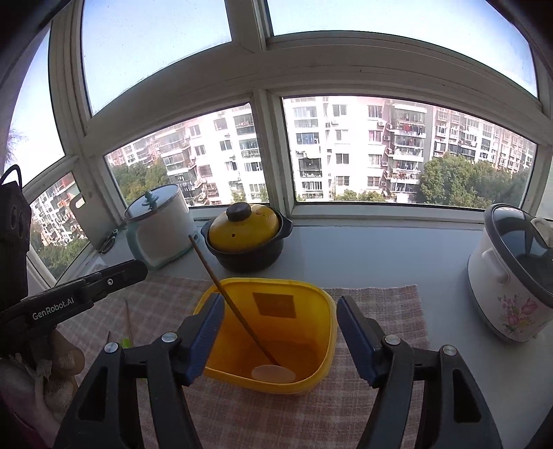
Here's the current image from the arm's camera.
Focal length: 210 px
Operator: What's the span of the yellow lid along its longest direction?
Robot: 0.145m
